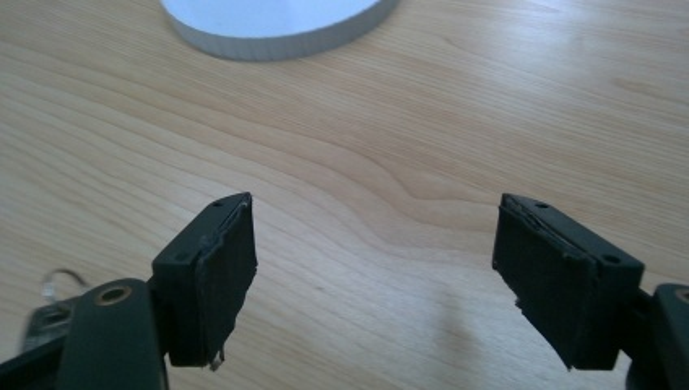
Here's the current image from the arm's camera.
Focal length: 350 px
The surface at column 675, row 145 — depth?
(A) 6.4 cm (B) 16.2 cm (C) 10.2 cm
B
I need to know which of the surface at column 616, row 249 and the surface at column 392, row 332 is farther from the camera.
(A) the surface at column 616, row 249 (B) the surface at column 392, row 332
B
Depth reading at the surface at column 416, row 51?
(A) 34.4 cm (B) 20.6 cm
B
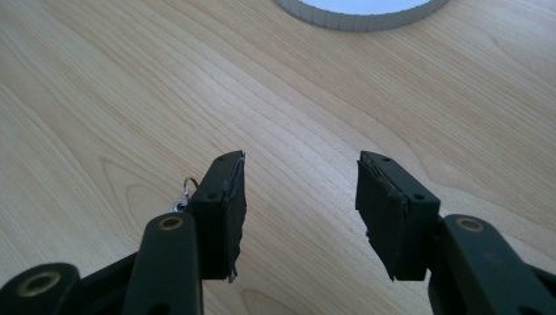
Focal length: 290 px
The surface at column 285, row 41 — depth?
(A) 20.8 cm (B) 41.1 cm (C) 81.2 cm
A
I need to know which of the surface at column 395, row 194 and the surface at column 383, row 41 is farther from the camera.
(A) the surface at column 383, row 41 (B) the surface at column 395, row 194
A
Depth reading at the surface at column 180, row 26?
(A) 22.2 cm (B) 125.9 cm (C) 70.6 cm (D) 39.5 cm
A
